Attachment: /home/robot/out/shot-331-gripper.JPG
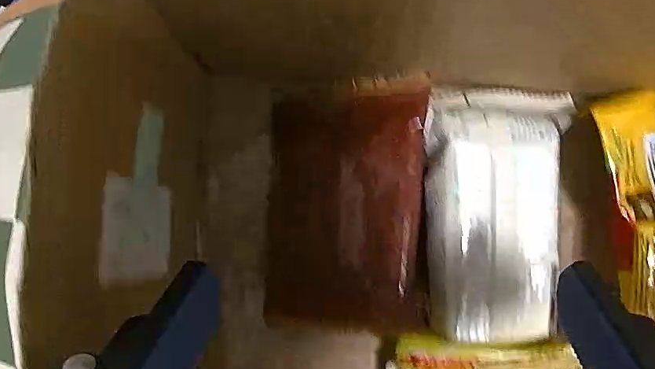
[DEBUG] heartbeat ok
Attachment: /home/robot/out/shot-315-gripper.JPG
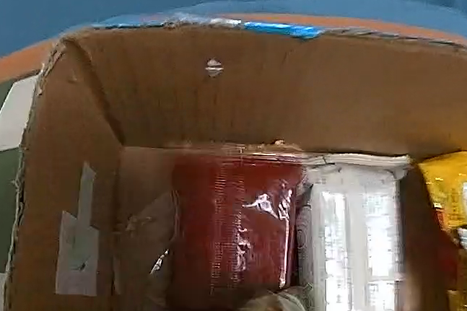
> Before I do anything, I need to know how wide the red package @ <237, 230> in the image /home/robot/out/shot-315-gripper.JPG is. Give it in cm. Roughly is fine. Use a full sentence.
The red package @ <237, 230> in the image /home/robot/out/shot-315-gripper.JPG measures 5 cm across.
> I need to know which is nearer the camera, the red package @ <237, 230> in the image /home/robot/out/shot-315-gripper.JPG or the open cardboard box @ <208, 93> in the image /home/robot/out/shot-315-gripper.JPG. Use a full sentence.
Checking the red package @ <237, 230> in the image /home/robot/out/shot-315-gripper.JPG against the open cardboard box @ <208, 93> in the image /home/robot/out/shot-315-gripper.JPG, the one with less depth is the open cardboard box.
